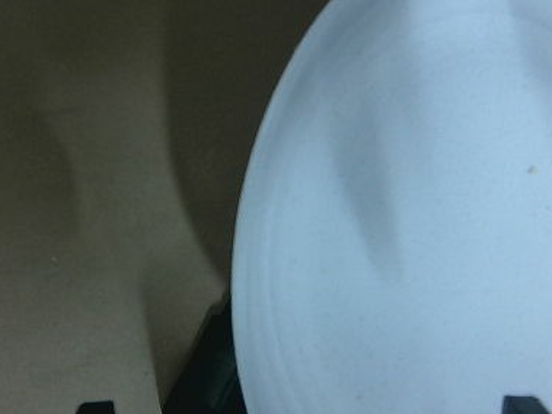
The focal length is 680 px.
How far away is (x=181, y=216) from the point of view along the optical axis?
21.5cm

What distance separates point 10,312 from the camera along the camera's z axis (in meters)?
0.21

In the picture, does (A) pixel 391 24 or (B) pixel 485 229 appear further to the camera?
(B) pixel 485 229

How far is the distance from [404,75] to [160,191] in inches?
3.24

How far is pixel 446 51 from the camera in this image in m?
0.20

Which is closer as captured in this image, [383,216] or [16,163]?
[16,163]

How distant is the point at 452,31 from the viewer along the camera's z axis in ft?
0.67

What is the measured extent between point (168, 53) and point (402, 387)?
132 mm

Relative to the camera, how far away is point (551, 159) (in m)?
0.23

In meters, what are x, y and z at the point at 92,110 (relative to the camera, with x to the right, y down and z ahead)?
(-0.054, -0.028, 0.194)

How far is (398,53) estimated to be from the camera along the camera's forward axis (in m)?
0.20

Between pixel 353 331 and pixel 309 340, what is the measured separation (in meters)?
0.02

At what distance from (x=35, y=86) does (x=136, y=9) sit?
36 mm

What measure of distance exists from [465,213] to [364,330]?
51mm

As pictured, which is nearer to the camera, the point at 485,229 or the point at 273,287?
the point at 273,287

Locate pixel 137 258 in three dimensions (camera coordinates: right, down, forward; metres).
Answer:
(-0.044, 0.016, 0.214)

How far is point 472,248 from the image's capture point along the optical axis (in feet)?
0.75

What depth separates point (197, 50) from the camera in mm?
200

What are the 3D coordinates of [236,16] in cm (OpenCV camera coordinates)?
(-1.2, -5.7, 20.1)

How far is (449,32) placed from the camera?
202 mm

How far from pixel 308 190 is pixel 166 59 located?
0.06m
